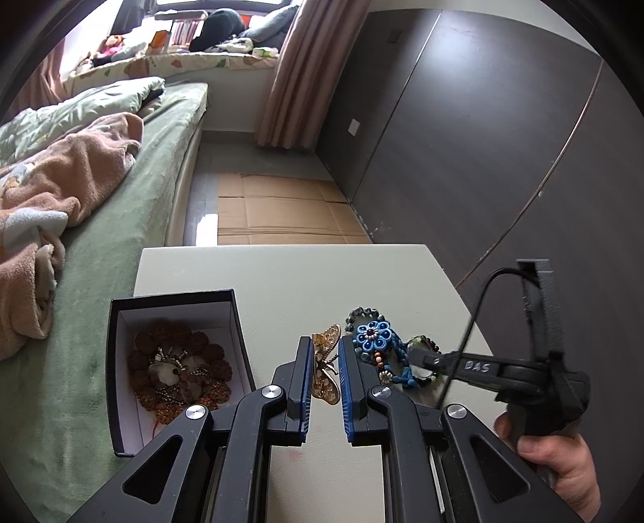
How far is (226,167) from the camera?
1231 millimetres

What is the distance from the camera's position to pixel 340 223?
117.6cm

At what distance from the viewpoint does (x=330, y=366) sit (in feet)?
0.40

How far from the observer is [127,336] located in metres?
0.15

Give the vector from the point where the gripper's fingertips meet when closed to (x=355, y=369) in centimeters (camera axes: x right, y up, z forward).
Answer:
(1.3, -0.3, -3.2)

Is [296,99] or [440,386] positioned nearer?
[440,386]

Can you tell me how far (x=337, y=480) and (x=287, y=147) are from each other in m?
1.70

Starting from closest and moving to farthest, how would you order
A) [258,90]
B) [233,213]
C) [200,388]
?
[200,388] → [233,213] → [258,90]

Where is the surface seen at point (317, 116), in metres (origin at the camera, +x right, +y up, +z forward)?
(-0.044, 1.077, 1.373)

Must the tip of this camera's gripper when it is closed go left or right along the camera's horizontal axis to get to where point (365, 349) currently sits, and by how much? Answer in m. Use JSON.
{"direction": "right", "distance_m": 0.043}

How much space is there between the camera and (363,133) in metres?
1.12

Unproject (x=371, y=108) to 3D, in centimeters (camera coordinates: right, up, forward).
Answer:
(24.4, 88.4, 103.5)

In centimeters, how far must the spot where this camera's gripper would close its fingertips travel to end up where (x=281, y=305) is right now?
13.7

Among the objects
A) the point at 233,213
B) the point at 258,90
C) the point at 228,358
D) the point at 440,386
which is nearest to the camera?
the point at 228,358

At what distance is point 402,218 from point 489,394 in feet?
2.68

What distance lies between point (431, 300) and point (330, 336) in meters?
0.25

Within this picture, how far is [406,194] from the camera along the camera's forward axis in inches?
36.02

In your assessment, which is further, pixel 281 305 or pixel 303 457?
pixel 281 305

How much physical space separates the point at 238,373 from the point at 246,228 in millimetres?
870

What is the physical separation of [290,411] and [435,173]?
91.2 cm

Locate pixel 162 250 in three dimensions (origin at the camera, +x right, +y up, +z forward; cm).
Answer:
(-19.3, 3.5, 24.9)

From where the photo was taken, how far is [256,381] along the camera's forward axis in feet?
0.66

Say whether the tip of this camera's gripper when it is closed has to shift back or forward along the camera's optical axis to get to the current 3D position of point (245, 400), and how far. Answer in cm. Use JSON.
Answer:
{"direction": "back", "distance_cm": 5.4}

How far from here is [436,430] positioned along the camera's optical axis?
6.4cm

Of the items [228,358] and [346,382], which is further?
[228,358]

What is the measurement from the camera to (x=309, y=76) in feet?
3.60

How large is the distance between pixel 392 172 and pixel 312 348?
103.9 centimetres
